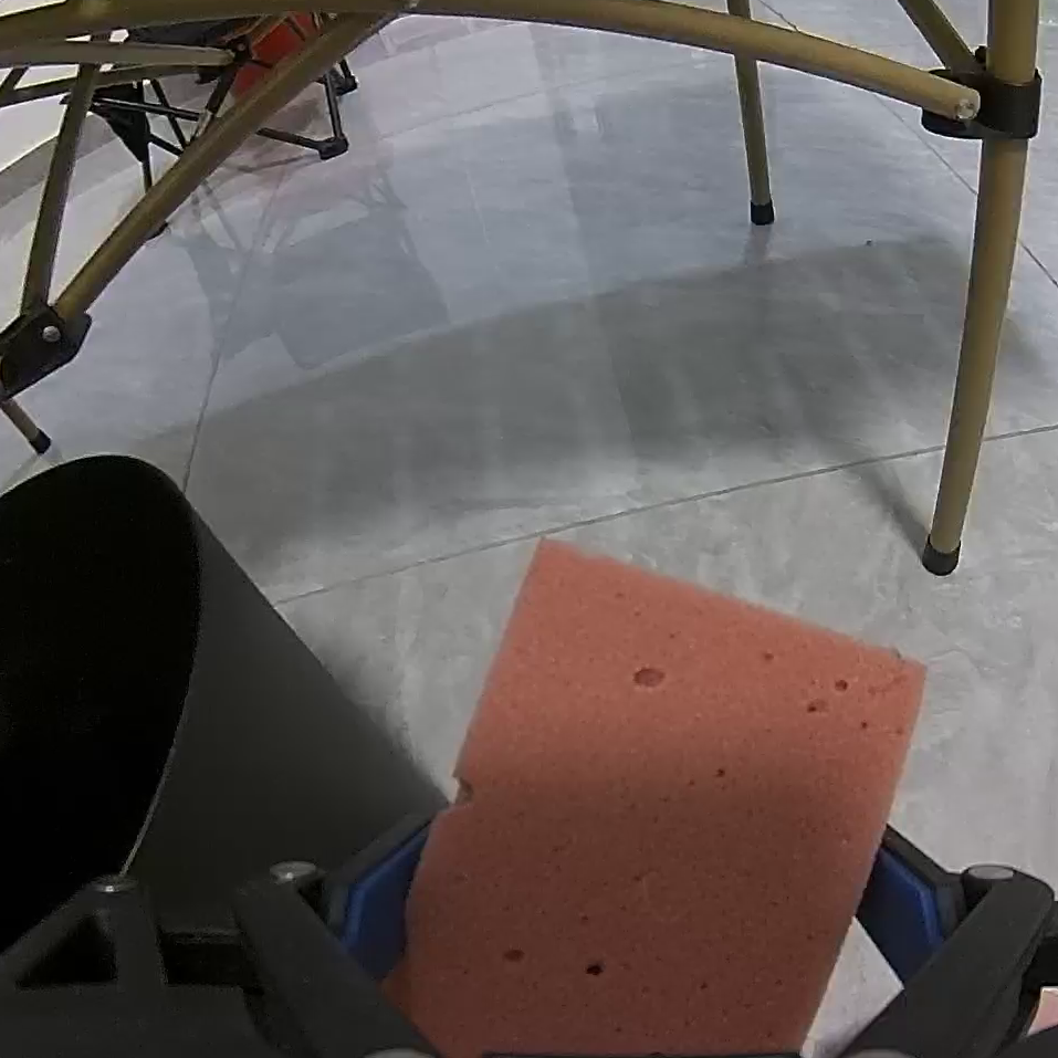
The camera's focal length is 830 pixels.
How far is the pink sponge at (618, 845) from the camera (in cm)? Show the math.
Physical size ≈ 6.1 cm
Edge pixels: (457, 791), (851, 924)
Size in pixels = √((851 - 457)² + (924 - 791)²) = 416 px
Depth = focal length · physical size / size in pixels = 830 · 6.1 / 416 = 12.2 cm
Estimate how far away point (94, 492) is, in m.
0.268
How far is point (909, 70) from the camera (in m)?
0.225
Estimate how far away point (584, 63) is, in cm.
100.9
